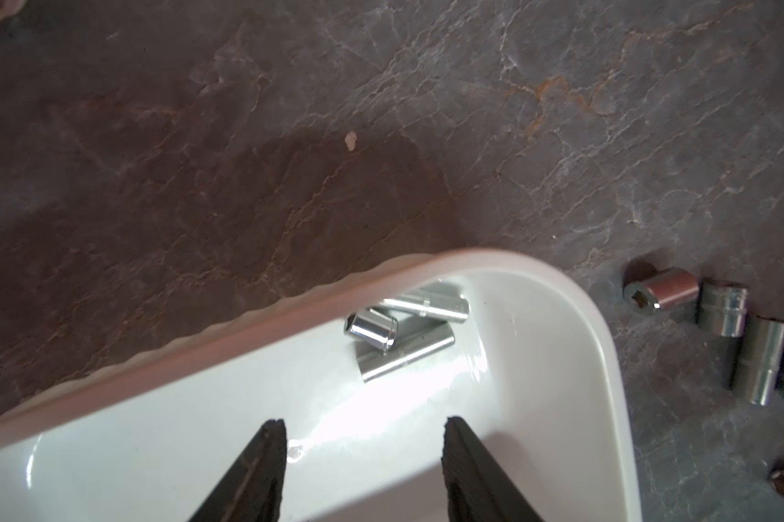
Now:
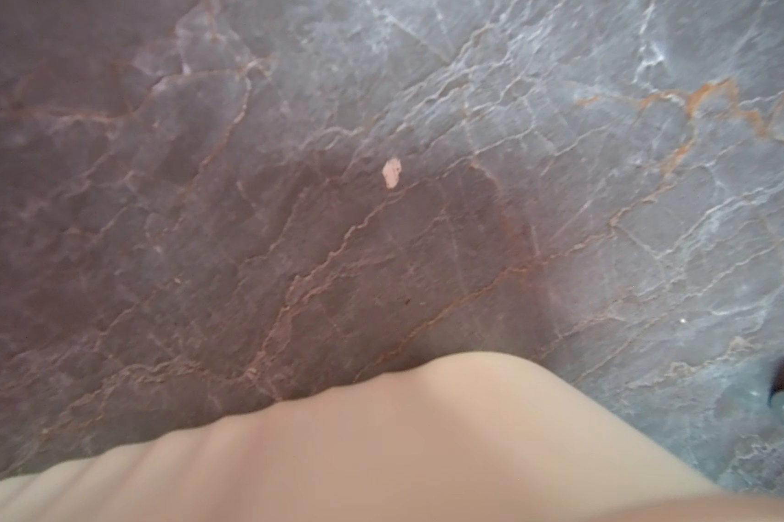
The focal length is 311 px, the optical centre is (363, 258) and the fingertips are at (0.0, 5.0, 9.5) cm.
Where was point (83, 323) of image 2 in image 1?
[154, 245]
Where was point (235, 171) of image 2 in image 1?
[251, 142]
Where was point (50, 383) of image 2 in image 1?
[130, 287]
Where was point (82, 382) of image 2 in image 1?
[152, 286]
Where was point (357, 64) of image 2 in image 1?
[325, 74]
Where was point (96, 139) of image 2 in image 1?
[165, 124]
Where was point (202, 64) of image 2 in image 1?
[230, 76]
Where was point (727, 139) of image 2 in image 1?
[565, 114]
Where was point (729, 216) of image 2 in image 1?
[574, 164]
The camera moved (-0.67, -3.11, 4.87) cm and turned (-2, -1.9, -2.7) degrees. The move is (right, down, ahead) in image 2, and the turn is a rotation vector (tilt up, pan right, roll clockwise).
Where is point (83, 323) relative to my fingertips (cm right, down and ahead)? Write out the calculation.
Match in image 1: (154, 245)
Lens distortion: small
Corrected for the turn = (154, 245) rotated by (2, 1.9, 2.7) degrees = (169, 225)
Shift in y = 225 - 323 = -98 px
Pixels from centre = 225 - 258 = -33 px
Depth = (focal length * move down - pixels from centre * move ahead) / shift = (311 * (-3.11) - (-33) * 4.87) / (-98) = (-967.21 - (-160.71)) / (-98) = -806.5 / (-98) = 8.2 cm
Right of the camera = (x - centre x) * depth / focal length = (83 - 363) * 8.2 / 311 = -7.4 cm
Down from the camera = (y - centre y) * depth / focal length = (323 - 258) * 8.2 / 311 = 1.7 cm
Offset = (right, down, depth) - fingertips = (-7.4, 1.7, 8.2) - (0.0, 5.0, 9.5) = (-7.4, -3.3, -1.3) cm
Is that point where the fingertips would close? no
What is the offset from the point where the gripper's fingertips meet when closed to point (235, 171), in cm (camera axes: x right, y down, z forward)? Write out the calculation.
Match in image 1: (251, 142)
Lens distortion: small, but non-square pixels can throw off triangulation
Depth ≈ 8.2 cm
Right of the camera = (x - centre x) * depth / focal length = (235 - 363) * 8.2 / 311 = -3.4 cm
Down from the camera = (y - centre y) * depth / focal length = (171 - 258) * 8.2 / 311 = -2.3 cm
Offset = (right, down, depth) - fingertips = (-3.4, -2.3, 8.2) - (0.0, 5.0, 9.5) = (-3.4, -7.3, -1.3) cm
Is that point where the fingertips would close? no
